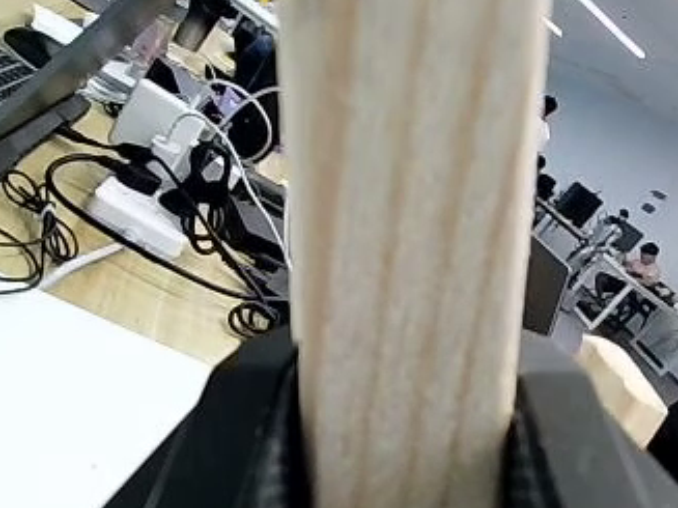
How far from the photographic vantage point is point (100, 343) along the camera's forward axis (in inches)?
18.33

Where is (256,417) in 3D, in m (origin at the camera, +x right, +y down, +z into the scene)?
(-0.009, 0.018, 0.069)

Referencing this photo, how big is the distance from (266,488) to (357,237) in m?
0.027

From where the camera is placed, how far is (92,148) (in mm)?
759

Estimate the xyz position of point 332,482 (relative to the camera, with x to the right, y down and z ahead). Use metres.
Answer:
(-0.001, 0.026, 0.069)

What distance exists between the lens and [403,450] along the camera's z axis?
6.7 cm

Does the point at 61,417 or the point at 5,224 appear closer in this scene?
the point at 61,417

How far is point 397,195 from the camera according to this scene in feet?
0.206

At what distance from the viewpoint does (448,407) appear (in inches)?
2.57

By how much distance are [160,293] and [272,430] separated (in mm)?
545

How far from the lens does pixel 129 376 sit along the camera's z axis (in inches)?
17.85

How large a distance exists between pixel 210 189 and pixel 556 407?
63.7 cm

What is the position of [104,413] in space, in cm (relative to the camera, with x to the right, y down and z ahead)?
(-14.8, 10.2, 40.7)

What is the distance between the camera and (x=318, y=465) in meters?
0.069

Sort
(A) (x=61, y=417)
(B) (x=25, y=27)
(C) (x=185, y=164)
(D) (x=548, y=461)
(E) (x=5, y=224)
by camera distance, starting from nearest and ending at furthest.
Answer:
(D) (x=548, y=461) → (A) (x=61, y=417) → (E) (x=5, y=224) → (C) (x=185, y=164) → (B) (x=25, y=27)

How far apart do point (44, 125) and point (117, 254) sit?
18.6 cm

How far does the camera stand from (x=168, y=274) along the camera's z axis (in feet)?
2.045

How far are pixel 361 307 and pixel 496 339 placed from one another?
0.047 ft

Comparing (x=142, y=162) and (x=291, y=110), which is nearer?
(x=291, y=110)

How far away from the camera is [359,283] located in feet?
0.211

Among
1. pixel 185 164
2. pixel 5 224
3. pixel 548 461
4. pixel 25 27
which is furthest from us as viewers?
pixel 25 27

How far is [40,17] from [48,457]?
0.862 m

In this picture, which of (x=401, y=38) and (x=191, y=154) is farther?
(x=191, y=154)
